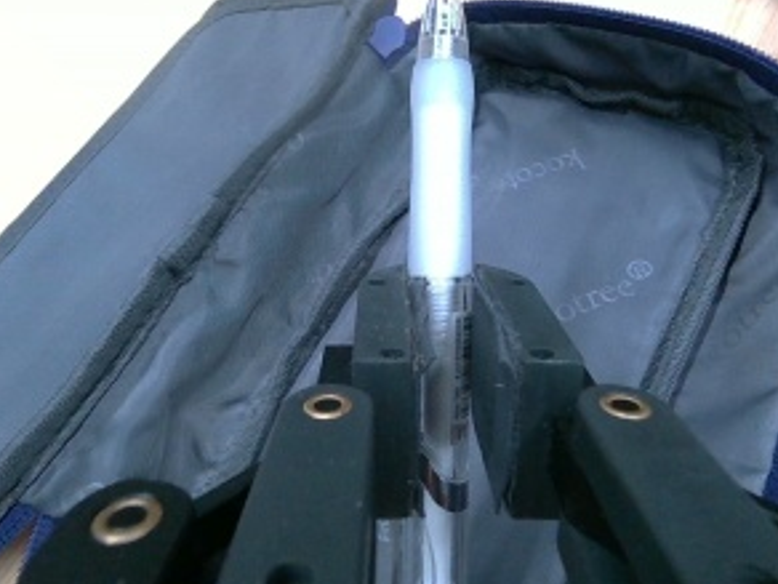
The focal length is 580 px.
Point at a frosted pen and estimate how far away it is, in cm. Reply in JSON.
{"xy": [440, 262], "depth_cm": 10.4}
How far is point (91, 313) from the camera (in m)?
0.148
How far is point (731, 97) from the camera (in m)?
0.156
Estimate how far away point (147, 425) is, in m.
0.144
